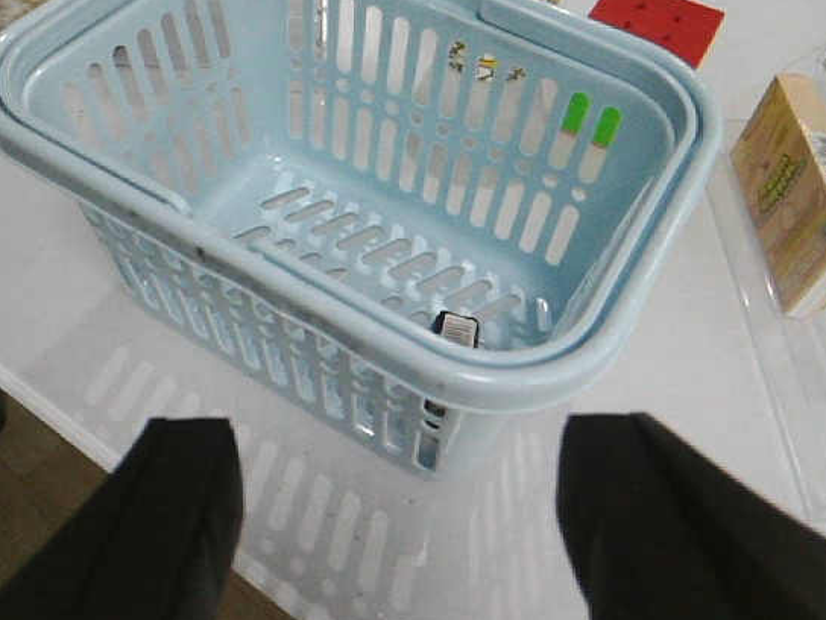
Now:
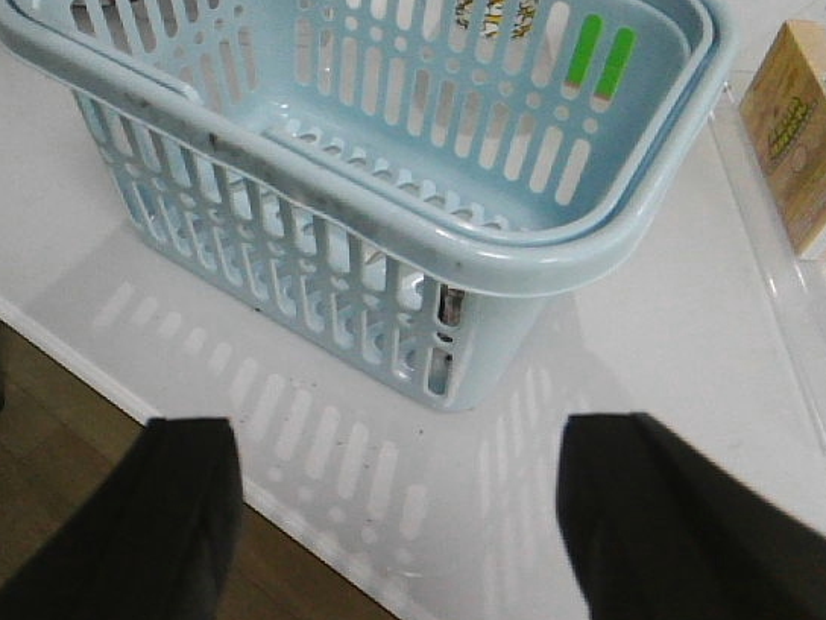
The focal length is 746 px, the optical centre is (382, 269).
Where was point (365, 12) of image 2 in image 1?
[355, 76]
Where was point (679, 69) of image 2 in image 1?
[665, 156]
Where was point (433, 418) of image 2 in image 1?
[423, 487]
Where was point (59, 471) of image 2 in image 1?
[60, 488]
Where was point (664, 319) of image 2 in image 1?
[652, 380]
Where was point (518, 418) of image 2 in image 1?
[507, 486]
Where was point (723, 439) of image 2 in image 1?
hidden
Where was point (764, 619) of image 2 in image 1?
on the gripper
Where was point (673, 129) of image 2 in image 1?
[654, 235]
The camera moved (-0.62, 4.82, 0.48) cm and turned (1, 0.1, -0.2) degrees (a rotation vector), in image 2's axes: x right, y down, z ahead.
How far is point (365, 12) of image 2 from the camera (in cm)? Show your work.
Match in image 1: (355, 76)
Lens distortion: small
Without the rotation = (355, 76) rotated by (-1, -0.1, 0.2) degrees = (354, 90)
Disparity in y = 90 - 12 = 78 px
Pixels from centre = 90 - 269 = -179 px
Depth = (focal length × move down - pixels from centre × move ahead) / disparity = (746 × 4.82 - (-179) × 0.48) / 78 = (3595.72 - (-85.92)) / 78 = 3681.64 / 78 = 47.2 cm
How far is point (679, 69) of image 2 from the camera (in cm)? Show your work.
Match in image 1: (665, 156)
Lens distortion: small
Without the rotation = (665, 156) rotated by (-1, -0.1, 0.2) degrees = (663, 170)
Disparity in y = 170 - 69 = 101 px
Pixels from centre = 170 - 269 = -99 px
Depth = (focal length × move down - pixels from centre × move ahead) / disparity = (746 × 4.82 - (-99) × 0.48) / 101 = (3595.72 - (-47.52)) / 101 = 3643.24 / 101 = 36.1 cm
